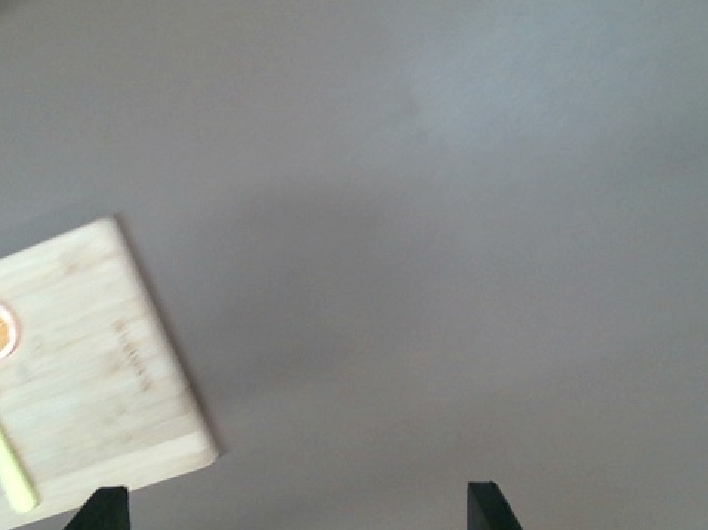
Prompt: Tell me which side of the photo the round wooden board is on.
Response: The wooden board is on the left, but it's rectangular with rounded corners, not round.

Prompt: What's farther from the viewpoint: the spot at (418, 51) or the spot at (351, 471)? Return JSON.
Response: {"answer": "spot at (351, 471)"}

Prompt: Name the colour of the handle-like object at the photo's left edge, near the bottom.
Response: Yellow-green

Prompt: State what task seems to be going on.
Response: Possibly food preparation, but it's unclear

